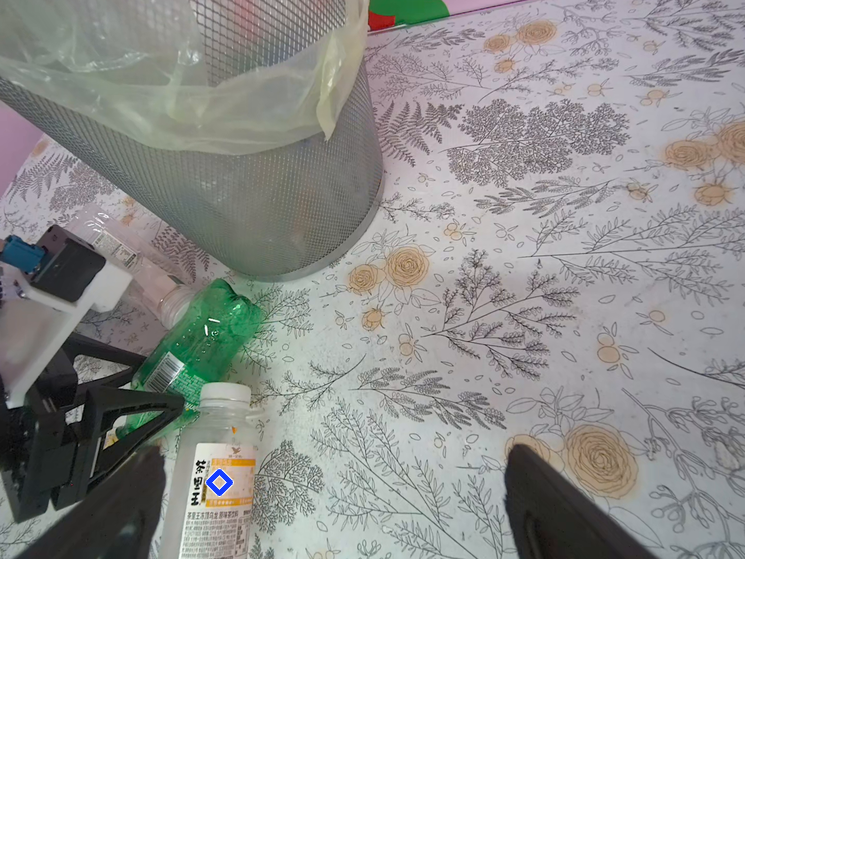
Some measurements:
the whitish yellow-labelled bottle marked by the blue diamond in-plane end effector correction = left 8 centimeters; down 14 centimeters
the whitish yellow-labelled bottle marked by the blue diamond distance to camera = 24 centimeters
